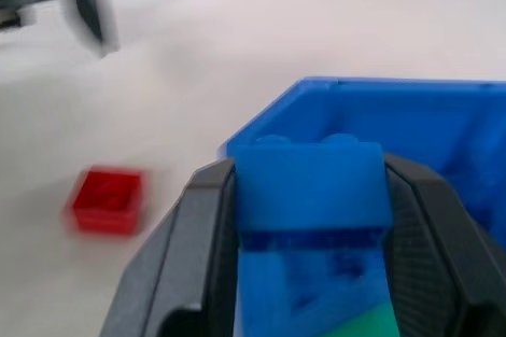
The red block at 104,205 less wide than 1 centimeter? No
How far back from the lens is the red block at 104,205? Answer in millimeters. 225
